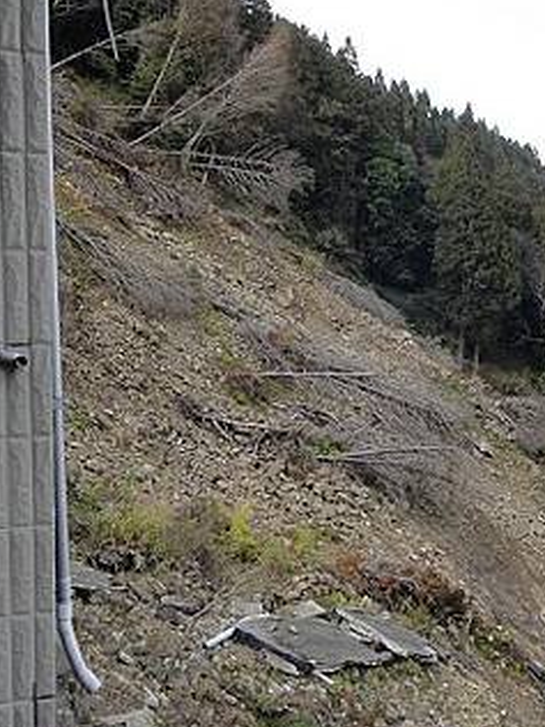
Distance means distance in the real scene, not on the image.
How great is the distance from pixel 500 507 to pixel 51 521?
10.5 metres

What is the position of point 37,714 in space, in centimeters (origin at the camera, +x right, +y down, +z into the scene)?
(-63, 95, 266)

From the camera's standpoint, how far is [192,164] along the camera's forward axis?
17548 millimetres

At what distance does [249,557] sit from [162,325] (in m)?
4.63

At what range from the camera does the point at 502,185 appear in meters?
23.1

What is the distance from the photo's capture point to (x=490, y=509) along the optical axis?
12163 mm

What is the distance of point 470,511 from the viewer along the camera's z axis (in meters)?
11.7

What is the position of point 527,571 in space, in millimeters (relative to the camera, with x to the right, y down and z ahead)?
(3029, 2469, 11320)

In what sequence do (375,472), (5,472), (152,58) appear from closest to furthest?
(5,472), (375,472), (152,58)

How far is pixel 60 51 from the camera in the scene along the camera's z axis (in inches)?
738

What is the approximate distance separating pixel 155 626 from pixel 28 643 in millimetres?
3887

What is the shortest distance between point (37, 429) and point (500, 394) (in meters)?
17.0

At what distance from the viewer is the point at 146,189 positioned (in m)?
15.5

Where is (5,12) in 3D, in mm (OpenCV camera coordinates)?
(-643, -849, 2422)

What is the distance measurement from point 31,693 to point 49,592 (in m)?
0.29

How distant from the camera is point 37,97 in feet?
8.13

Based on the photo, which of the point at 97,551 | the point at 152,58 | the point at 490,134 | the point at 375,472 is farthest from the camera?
the point at 490,134

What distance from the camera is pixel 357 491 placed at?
10.3m

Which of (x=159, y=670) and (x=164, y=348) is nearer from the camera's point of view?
(x=159, y=670)

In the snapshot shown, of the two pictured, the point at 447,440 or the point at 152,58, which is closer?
the point at 447,440

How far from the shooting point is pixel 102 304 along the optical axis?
1171cm

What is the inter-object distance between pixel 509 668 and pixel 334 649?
7.63ft

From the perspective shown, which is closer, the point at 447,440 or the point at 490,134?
the point at 447,440
